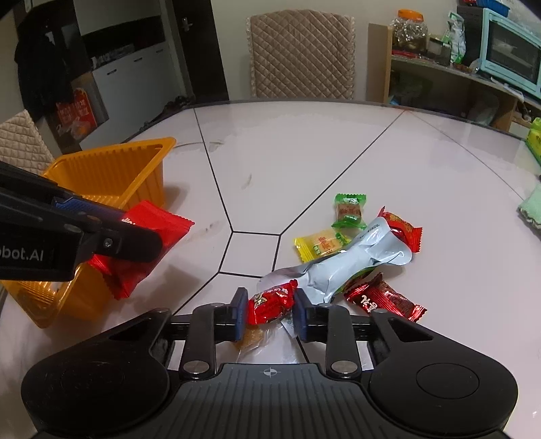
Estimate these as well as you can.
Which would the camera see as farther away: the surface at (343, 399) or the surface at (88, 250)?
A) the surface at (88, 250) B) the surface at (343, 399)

A

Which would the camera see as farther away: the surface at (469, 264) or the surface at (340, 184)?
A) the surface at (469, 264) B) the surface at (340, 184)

B

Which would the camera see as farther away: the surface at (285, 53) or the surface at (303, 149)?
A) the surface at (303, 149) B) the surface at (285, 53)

B

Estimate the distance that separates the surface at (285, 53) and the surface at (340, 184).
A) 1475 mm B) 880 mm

B

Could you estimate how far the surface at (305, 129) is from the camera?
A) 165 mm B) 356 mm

B

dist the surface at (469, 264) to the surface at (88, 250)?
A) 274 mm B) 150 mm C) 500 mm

A

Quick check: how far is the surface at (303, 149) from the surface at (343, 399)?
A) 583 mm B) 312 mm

B

